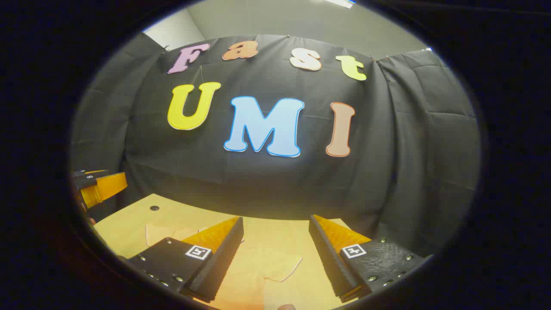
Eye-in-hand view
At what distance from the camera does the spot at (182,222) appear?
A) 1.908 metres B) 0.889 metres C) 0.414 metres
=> C)
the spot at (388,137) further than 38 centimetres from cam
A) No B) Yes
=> B)
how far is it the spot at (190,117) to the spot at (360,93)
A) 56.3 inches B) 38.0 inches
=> B)
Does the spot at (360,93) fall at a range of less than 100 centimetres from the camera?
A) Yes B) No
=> A)
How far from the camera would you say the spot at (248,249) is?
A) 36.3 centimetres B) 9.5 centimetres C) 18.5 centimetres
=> A)
